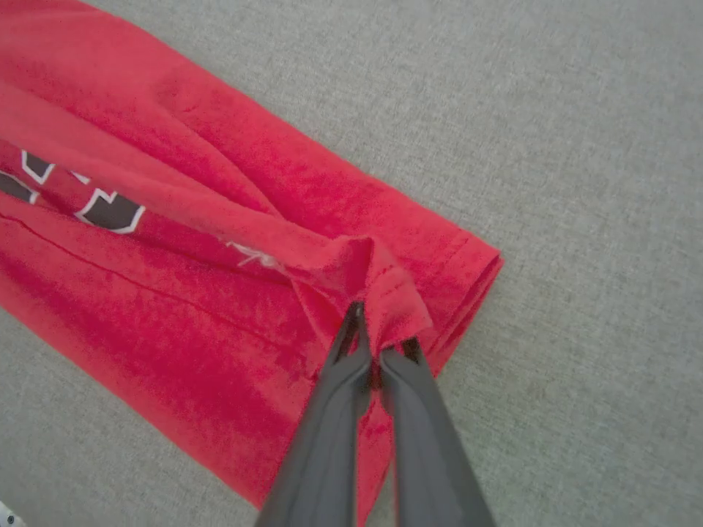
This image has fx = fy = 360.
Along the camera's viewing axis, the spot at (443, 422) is 64 millimetres out.
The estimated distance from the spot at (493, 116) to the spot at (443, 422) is 146 millimetres.
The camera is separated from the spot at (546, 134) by 157 millimetres.
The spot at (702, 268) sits 135 millimetres from the camera.
